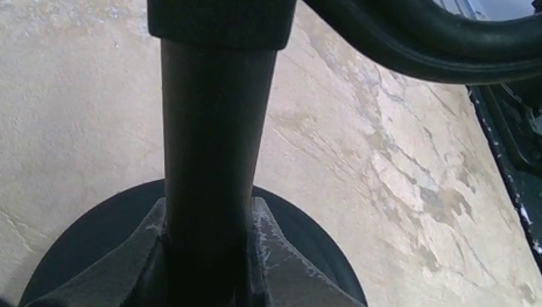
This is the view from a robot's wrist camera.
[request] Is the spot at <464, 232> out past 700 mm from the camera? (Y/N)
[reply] N
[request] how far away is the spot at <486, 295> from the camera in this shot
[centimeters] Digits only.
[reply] 29.6
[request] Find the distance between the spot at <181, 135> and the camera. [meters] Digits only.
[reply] 0.081
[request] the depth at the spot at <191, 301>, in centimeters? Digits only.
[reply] 11.2
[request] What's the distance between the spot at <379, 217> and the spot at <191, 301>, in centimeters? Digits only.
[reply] 19.0
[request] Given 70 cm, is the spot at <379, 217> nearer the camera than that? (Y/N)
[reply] Y
